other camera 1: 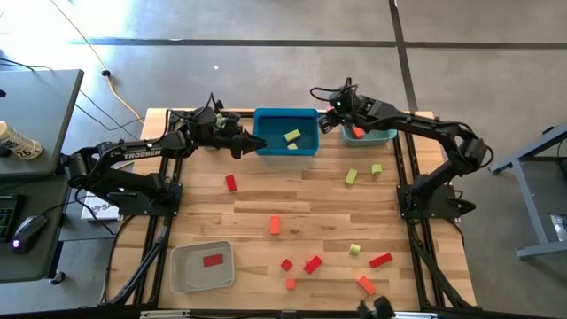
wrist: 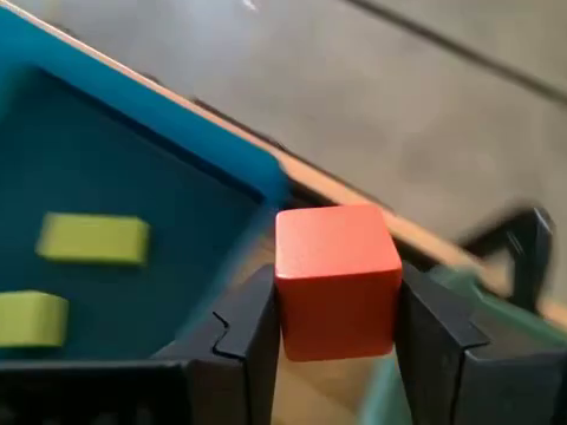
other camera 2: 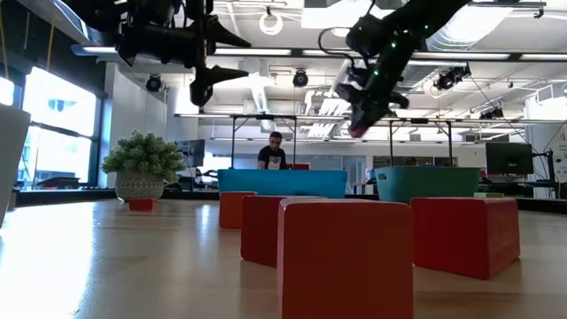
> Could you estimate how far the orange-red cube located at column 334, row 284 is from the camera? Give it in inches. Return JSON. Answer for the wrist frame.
{"value_in": 3.4}
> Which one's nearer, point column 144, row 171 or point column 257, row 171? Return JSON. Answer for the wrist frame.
{"value": "point column 257, row 171"}
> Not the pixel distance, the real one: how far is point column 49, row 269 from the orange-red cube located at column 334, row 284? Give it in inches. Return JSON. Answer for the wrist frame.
{"value_in": 9.8}
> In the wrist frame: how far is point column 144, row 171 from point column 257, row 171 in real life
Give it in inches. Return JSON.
{"value_in": 3.9}
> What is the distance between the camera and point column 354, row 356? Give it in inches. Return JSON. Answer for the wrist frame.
{"value_in": 3.8}
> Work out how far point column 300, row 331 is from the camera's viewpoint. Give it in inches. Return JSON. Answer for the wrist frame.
{"value_in": 3.6}
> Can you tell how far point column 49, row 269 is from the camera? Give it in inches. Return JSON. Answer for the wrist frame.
{"value_in": 10.5}
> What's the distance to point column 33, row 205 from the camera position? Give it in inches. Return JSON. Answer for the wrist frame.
{"value_in": 11.1}
